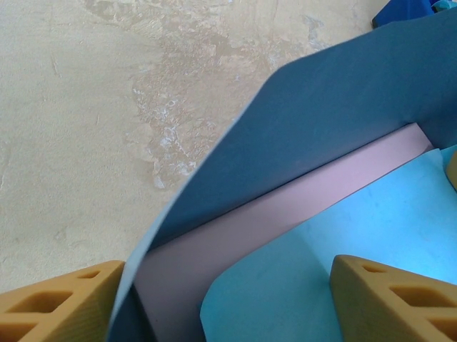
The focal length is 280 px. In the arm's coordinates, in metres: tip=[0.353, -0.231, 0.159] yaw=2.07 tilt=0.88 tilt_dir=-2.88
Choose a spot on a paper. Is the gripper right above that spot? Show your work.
Paper: pixel (335, 121)
Where the gripper would land: (228, 270)
Error right in the image ≈ 0.026 m
Error up in the image ≈ 0.043 m
Image right, in the arm's axes = (cos(yaw), sin(yaw)) = (cos(2.07), sin(2.07)) = (-0.479, 0.878)
Image up, in the arm's axes = (-sin(yaw), cos(yaw)) = (-0.878, -0.479)
Move = error right × image right + error up × image up = 0.026 × (-0.479, 0.878) + 0.043 × (-0.878, -0.479) = (-0.050, 0.002) m
New position = tip + move = (0.353, -0.231) + (-0.050, 0.002) = (0.303, -0.229) m
Distance to move = √((-0.050)² + 0.002²) = 0.050 m
Lined up (within 0.02 m)? 0.050 ≥ 0.02, so no
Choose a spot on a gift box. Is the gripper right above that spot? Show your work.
Gift box: pixel (285, 214)
Where the gripper would land: (228, 270)
Error right in the image ≈ 0.019 m
Error up in the image ≈ 0.019 m
Image right, in the arm's axes = (cos(yaw), sin(yaw)) = (cos(2.07), sin(2.07)) = (-0.479, 0.878)
Image up, in the arm's axes = (-sin(yaw), cos(yaw)) = (-0.878, -0.479)
Move = error right × image right + error up × image up = 0.019 × (-0.479, 0.878) + 0.019 × (-0.878, -0.479) = (-0.026, 0.008) m
New position = tip + move = (0.353, -0.231) + (-0.026, 0.008) = (0.327, -0.223) m
Distance to move = √((-0.026)² + 0.008²) = 0.027 m
Lined up (within 0.02 m)? 0.027 ≥ 0.02, so no
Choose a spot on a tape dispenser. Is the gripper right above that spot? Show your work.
Tape dispenser: pixel (408, 11)
Where the gripper would land: (228, 270)
Error right in the image ≈ 0.256 m
Error up in the image ≈ 0.311 m
Image right, in the arm's axes = (cos(yaw), sin(yaw)) = (cos(2.07), sin(2.07)) = (-0.479, 0.878)
Image up, in the arm's axes = (-sin(yaw), cos(yaw)) = (-0.878, -0.479)
Move = error right × image right + error up × image up = 0.256 × (-0.479, 0.878) + 0.311 × (-0.878, -0.479) = (-0.396, 0.076) m
New position = tip + move = (0.353, -0.231) + (-0.396, 0.076) = (-0.043, -0.155) m
Distance to move = √((-0.396)² + 0.076²) = 0.403 m
Lined up (within 0.02 m)? 0.403 ≥ 0.02, so no
